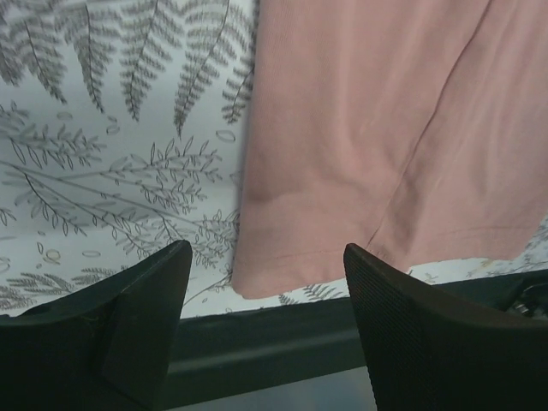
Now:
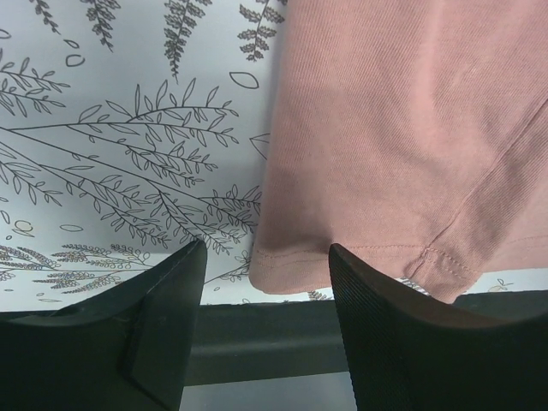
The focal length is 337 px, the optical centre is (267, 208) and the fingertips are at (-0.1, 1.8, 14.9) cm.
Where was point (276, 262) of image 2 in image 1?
[253, 269]
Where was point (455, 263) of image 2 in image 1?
[387, 257]
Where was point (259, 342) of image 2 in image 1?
[240, 351]
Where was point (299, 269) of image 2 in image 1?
[271, 274]
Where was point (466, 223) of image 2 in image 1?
[389, 225]
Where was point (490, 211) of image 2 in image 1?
[402, 216]
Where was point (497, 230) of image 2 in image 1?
[409, 229]
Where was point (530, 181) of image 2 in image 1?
[422, 191]
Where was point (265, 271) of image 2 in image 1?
[245, 278]
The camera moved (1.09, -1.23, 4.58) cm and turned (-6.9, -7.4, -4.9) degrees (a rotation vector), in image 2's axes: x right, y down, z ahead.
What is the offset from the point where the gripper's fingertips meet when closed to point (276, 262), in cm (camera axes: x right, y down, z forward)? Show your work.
In image 1: (253, 269)
Lens distortion: small
Without the rotation = (253, 269) rotated by (6.9, 7.4, 4.9) degrees = (293, 228)
Parallax in y = 228 − 262 = -34 px
Pixels from centre = 228 − 208 = 20 px
Depth = (focal length × move down − pixels from centre × move ahead) / parallax = (337 × (-1.23) − 20 × 4.58) / (-34) = (-414.51 − 91.6) / (-34) = -506.11 / (-34) = 14.9 cm
Right of the camera = (x − centre x) × depth / focal length = (276 − 267) × 14.9 / 337 = 0.4 cm
Down from the camera = (y − centre y) × depth / focal length = (262 − 208) × 14.9 / 337 = 2.4 cm
Offset = (right, down, depth) − fingertips = (0.4, 2.4, 14.9) − (-0.1, 1.8, 14.9) = (0.5, 0.6, 0.0) cm
Would closing now pinch that exact spot? yes
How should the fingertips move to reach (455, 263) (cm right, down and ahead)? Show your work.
In image 1: (387, 257)
Lens distortion: small
Without the rotation = (387, 257) rotated by (6.9, 7.4, 4.9) degrees = (434, 230)
Parallax in y = 230 − 263 = -33 px
Pixels from centre = 230 − 208 = 22 px
Depth = (focal length × move down − pixels from centre × move ahead) / parallax = (337 × (-1.23) − 22 × 4.58) / (-33) = (-414.51 − 100.76) / (-33) = -515.27 / (-33) = 15.6 cm
Right of the camera = (x − centre x) × depth / focal length = (455 − 267) × 15.6 / 337 = 8.7 cm
Down from the camera = (y − centre y) × depth / focal length = (263 − 208) × 15.6 / 337 = 2.5 cm
Offset = (right, down, depth) − fingertips = (8.7, 2.5, 15.6) − (-0.1, 1.8, 14.9) = (8.8, 0.7, 0.7) cm
Would closing now pinch that exact spot? no
